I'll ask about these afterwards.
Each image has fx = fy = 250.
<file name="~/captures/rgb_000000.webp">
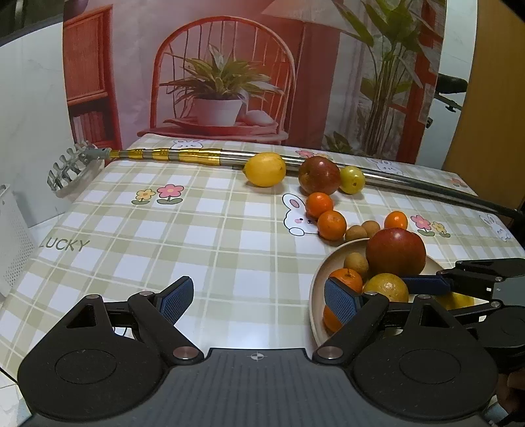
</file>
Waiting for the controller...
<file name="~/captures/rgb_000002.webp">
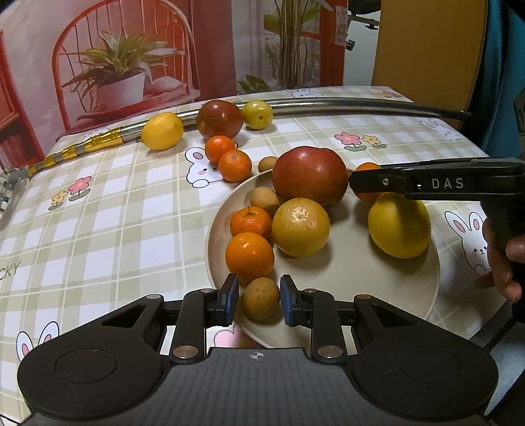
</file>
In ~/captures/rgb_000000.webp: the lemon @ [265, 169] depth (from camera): 0.351 m.
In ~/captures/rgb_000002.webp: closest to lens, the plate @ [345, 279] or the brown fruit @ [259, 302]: The brown fruit.
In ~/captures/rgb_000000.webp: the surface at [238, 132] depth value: 0.704 m.
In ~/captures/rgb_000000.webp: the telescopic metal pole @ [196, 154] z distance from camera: 0.421 m.
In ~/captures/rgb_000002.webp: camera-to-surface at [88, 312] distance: 0.167 m.
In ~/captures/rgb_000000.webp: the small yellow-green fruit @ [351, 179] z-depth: 0.369 m.
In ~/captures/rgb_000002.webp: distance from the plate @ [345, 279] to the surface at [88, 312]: 0.221 m.
